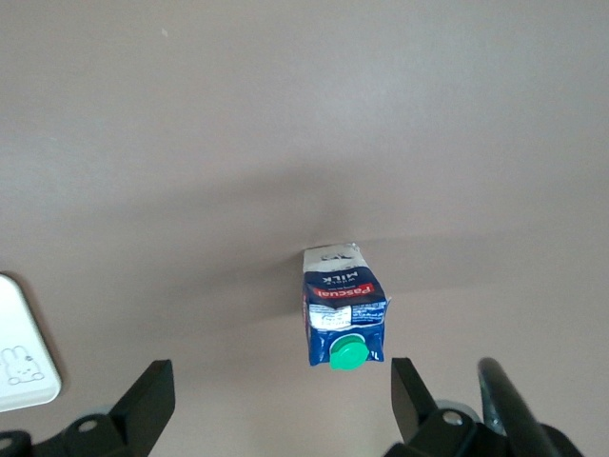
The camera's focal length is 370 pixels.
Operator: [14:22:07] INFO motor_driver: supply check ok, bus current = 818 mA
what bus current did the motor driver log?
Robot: it logged a bus current of 818 mA.
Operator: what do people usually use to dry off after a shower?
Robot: a towel
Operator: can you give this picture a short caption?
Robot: small blue carton in front of a robot gripper
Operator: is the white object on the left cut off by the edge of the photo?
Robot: yes, its left side runs out of the photo.
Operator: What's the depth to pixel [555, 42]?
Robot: Approx. 0.433 meters.
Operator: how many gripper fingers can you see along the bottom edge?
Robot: two
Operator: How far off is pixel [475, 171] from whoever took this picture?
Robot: Approx. 0.475 meters.
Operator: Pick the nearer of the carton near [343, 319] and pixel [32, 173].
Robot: The carton near [343, 319].
